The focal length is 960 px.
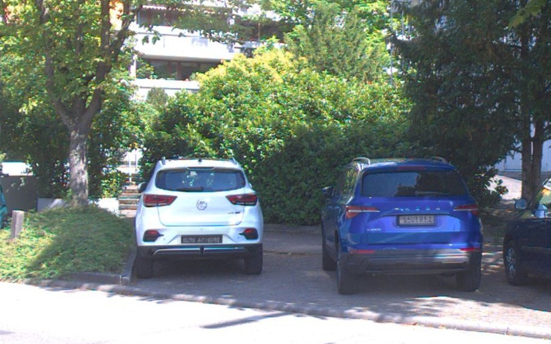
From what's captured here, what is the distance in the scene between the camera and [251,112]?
22.4 meters

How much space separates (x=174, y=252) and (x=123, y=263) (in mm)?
1160

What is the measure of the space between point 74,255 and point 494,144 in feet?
24.7

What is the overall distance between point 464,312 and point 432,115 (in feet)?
33.0

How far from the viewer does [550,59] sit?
1507cm

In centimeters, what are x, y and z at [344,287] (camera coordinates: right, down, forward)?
(83, 134, 1173)

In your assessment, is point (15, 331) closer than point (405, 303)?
Yes

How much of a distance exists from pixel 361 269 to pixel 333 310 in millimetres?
867

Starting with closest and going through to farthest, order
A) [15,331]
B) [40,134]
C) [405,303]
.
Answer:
[15,331], [405,303], [40,134]

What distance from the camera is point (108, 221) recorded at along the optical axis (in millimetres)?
17364

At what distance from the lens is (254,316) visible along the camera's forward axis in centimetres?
1030

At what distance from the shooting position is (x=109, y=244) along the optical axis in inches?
585

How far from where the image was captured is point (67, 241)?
1430cm

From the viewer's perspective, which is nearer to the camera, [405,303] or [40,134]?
[405,303]

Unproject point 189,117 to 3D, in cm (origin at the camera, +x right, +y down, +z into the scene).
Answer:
(-199, -122, 2294)

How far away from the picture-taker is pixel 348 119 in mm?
22627

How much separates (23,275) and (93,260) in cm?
109

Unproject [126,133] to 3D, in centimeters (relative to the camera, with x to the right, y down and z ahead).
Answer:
(-386, -97, 2585)

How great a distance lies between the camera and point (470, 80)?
16.4 metres

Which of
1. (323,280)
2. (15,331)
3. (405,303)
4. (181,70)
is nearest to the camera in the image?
(15,331)

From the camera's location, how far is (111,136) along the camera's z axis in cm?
2528

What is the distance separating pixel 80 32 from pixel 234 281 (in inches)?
277
